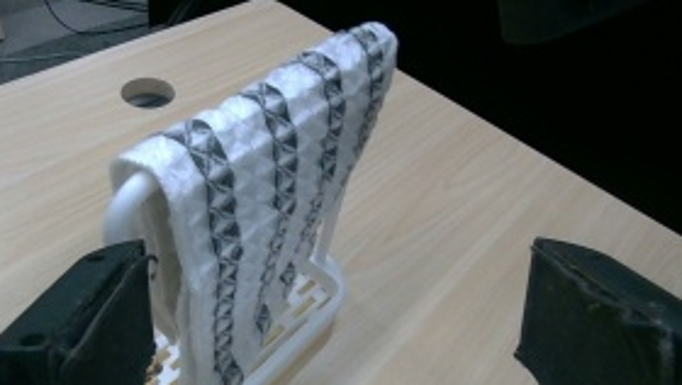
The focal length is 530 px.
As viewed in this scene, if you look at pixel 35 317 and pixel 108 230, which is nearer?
pixel 35 317

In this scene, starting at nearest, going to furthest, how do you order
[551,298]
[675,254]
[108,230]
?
[551,298], [108,230], [675,254]

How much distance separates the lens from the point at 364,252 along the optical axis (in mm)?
408

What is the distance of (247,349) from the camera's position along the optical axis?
0.236 m

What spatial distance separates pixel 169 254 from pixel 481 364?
258 mm

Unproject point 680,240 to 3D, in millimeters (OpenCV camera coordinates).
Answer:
(308, 44, 504)

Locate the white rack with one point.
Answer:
(276,335)

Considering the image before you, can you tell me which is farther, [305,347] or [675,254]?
[675,254]

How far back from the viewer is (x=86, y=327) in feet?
0.221

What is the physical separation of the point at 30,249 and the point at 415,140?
0.350 meters

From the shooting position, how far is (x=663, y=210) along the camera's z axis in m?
1.075

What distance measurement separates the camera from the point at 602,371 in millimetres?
76

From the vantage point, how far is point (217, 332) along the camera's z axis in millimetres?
199

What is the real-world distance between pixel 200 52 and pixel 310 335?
0.357 m

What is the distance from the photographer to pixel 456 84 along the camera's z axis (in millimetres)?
1221

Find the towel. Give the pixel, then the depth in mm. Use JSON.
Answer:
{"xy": [269, 201], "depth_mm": 192}

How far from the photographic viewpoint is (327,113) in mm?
207

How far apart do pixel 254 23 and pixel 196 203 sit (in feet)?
1.671

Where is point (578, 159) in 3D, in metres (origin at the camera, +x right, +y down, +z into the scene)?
(0.478, -0.065, 1.118)
